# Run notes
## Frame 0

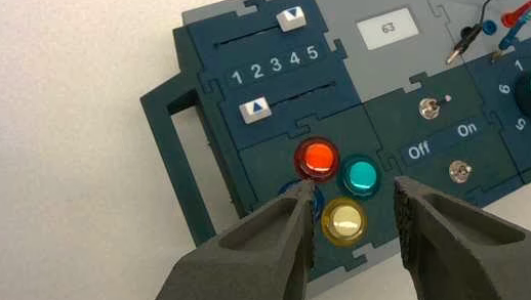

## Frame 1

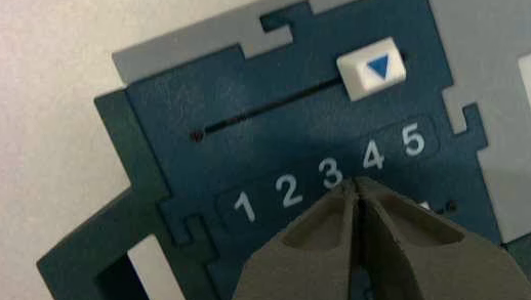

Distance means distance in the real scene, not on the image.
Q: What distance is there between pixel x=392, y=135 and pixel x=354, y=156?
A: 1.5 cm.
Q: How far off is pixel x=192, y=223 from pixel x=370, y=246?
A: 5.9 cm.
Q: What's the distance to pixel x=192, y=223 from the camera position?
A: 14.9 cm.
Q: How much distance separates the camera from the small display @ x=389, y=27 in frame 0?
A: 34.4 cm.
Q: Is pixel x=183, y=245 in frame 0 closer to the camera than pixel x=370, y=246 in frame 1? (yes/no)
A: No.
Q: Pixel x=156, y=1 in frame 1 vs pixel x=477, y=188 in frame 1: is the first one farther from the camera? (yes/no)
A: Yes.
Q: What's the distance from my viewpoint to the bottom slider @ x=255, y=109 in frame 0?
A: 30.4 cm.
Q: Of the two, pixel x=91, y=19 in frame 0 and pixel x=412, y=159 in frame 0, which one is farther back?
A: Pixel x=91, y=19 in frame 0.
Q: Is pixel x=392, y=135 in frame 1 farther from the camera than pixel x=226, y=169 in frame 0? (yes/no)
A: No.
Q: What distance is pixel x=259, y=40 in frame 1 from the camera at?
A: 13.8 cm.
